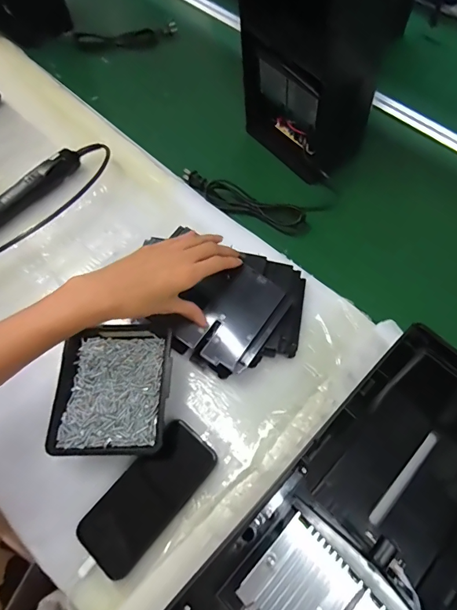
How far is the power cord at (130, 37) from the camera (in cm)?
89.5
